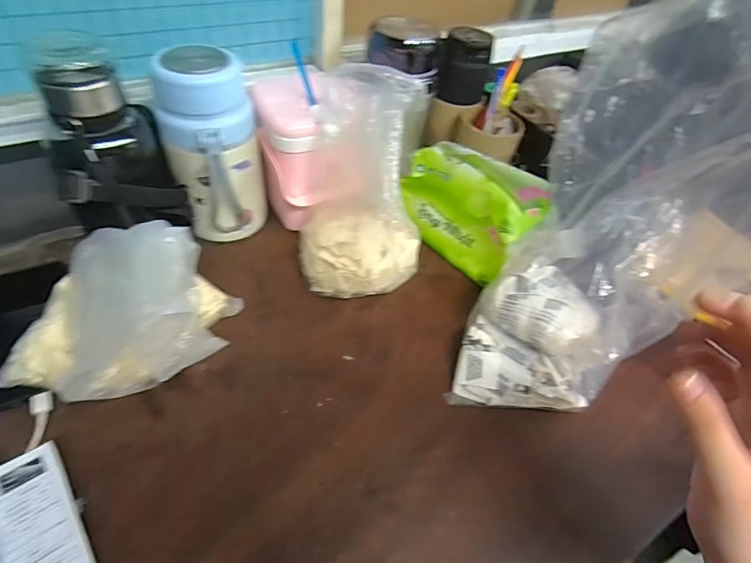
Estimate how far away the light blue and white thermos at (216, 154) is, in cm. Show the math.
Edge pixels: (186, 44), (238, 240)
Actual size parallel to the image plane ≈ 22.1 cm
Apparent size = √((238 - 186)² + (240 - 44)²) = 203 px
Focal length ≈ 420 px
Distance = focal length × actual size / apparent size = 420 × 22.1 / 203 = 45.7 cm
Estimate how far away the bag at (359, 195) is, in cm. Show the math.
Edge pixels: (359, 64), (359, 297)
Actual size parallel to the image plane ≈ 24.5 cm
Apparent size = 297 - 64 = 233 px
Distance = focal length × actual size / apparent size = 420 × 24.5 / 233 = 44.2 cm
